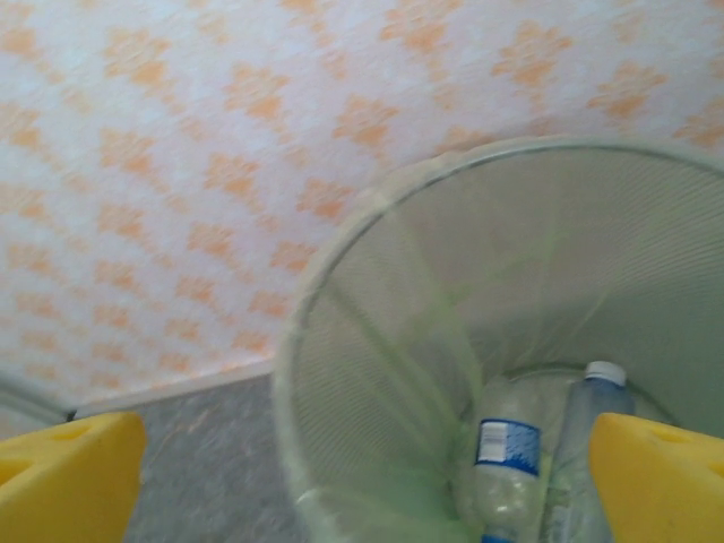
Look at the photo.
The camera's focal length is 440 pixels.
Where is the blue label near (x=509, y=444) located with respect to the camera? Answer as x, y, z in metres, with axes x right, y up, z forward.
(0.126, -0.155, 0.387)

Measured from the gripper fingertips, where does the bottle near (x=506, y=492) sit? Use metres and the camera axes x right, y up, z forward, and give x, y, z.
(0.118, -0.156, 0.280)

